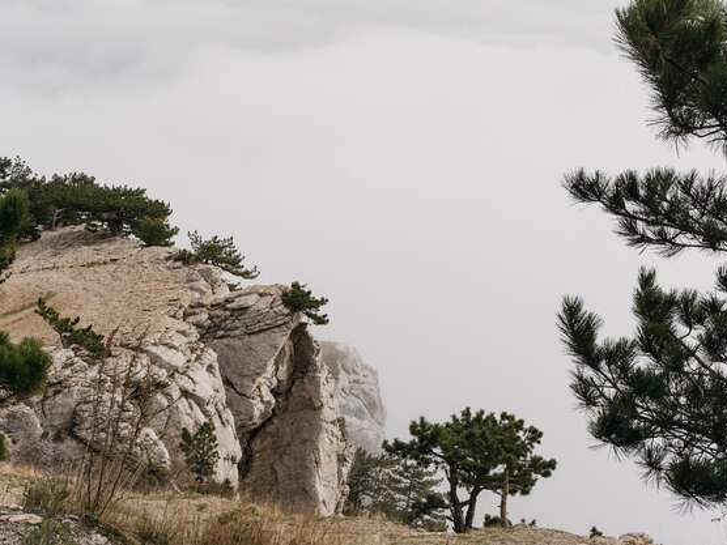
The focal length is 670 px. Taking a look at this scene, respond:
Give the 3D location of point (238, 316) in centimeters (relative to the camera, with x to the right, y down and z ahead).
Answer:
(-582, 207, 3106)

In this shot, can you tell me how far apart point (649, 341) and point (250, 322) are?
77.2 ft

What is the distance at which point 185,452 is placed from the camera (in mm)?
21531

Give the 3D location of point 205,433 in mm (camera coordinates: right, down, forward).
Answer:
(-5278, 5384, 22294)

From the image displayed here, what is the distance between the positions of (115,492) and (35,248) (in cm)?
3669

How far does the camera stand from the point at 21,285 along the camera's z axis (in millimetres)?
31591

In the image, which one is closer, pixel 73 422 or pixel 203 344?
pixel 73 422

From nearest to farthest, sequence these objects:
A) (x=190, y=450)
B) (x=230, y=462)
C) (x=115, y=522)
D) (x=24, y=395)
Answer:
(x=115, y=522) < (x=24, y=395) < (x=190, y=450) < (x=230, y=462)

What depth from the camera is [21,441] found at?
20300 mm

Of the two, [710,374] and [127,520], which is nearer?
[127,520]

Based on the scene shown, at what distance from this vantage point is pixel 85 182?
143ft

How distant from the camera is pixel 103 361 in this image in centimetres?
572

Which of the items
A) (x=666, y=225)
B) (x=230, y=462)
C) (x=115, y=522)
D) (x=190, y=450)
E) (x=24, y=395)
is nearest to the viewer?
(x=115, y=522)

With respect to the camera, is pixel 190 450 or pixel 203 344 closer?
pixel 190 450

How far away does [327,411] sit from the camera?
34.2 metres

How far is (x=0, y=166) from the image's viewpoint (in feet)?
149

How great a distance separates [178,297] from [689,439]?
24.9m

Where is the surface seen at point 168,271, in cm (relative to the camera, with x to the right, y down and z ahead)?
(-984, -7, 3345)

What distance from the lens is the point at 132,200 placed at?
3901 cm

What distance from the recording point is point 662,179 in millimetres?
9359

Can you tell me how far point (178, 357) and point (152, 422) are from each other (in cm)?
349

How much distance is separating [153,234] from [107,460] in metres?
32.8

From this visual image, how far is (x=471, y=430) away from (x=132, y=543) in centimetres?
1725
